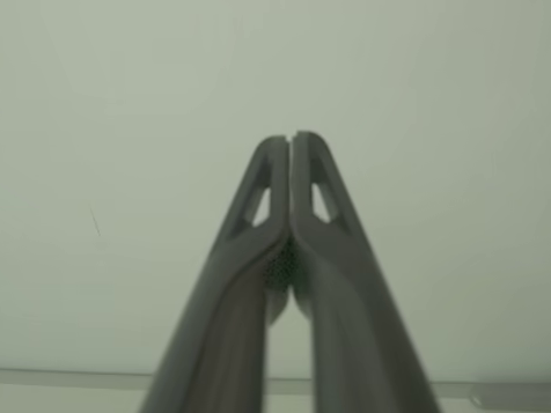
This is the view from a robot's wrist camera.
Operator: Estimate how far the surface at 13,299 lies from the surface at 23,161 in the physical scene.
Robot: My estimate is 11.8 inches.
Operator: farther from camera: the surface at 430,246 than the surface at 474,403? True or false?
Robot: false
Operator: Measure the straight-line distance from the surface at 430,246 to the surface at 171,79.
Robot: approx 19.3 inches
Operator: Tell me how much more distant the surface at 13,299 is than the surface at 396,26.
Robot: The surface at 13,299 sits 11.4 inches further back.
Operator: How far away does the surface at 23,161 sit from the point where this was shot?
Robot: About 33.3 inches from the camera.
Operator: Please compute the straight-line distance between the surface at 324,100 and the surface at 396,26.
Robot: Just about 5.4 inches.
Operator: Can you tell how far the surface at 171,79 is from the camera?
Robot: 30.6 inches, roughly.
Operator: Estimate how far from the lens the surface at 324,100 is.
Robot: Approximately 31.2 inches.
